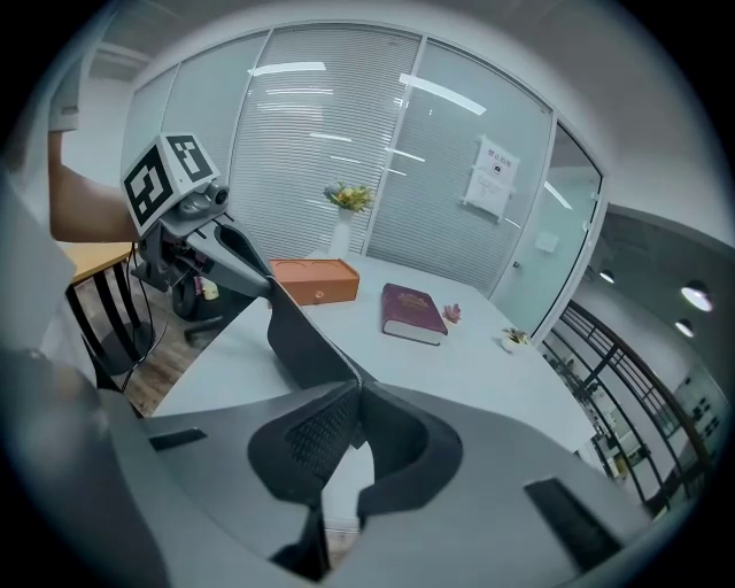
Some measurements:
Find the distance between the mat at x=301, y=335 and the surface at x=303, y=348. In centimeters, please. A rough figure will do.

Best guess: 1 centimeter.

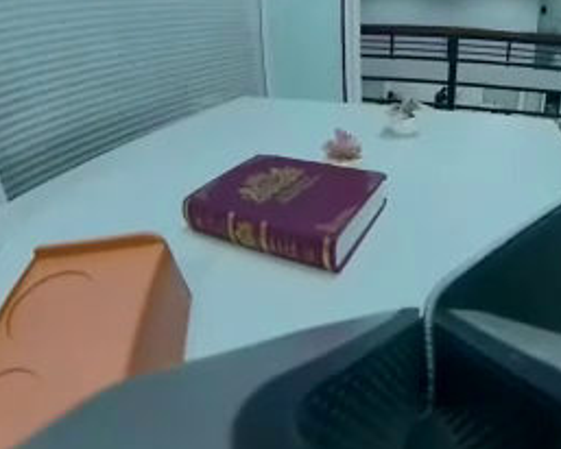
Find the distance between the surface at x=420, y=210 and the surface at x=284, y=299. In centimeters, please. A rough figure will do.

Best guess: 21 centimeters.

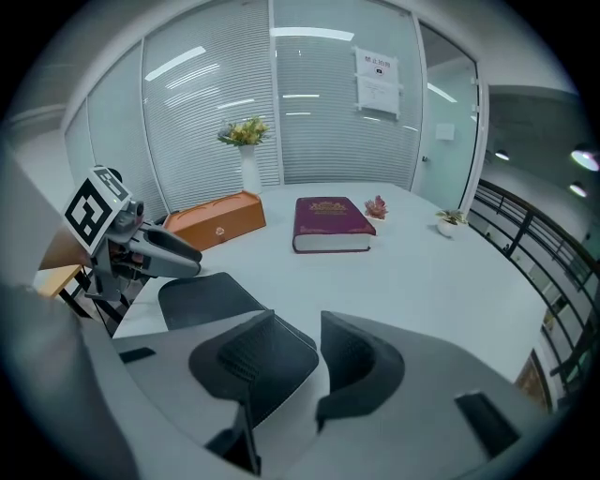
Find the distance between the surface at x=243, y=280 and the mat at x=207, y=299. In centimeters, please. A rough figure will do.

Best guess: 6 centimeters.

